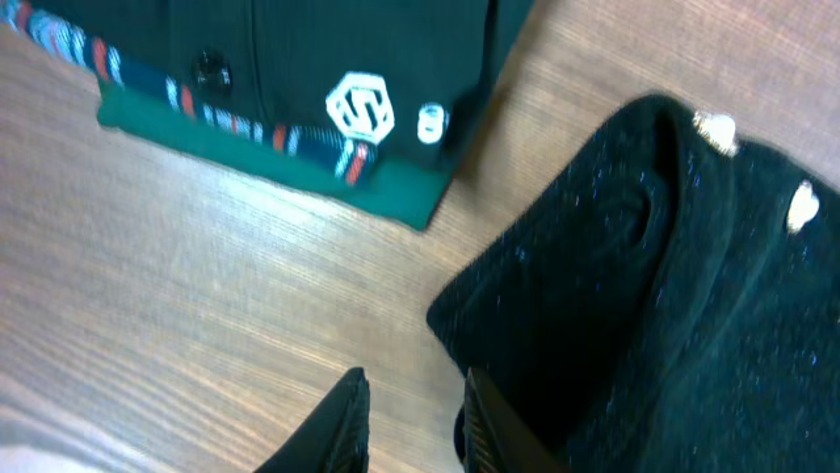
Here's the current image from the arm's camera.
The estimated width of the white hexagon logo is 2.2 cm.
